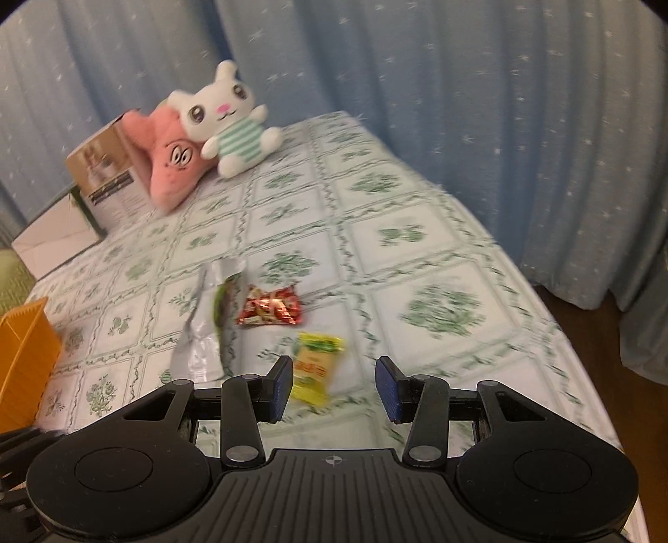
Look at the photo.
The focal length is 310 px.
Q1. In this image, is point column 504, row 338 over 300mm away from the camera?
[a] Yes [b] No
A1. b

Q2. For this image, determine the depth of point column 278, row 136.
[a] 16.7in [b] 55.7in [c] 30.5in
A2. a

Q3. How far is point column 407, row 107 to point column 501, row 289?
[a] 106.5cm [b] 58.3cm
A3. b

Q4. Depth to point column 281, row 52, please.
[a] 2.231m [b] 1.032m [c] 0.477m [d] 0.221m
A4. c

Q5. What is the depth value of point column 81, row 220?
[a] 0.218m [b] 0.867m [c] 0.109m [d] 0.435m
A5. d

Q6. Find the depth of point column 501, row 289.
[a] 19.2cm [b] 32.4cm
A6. a

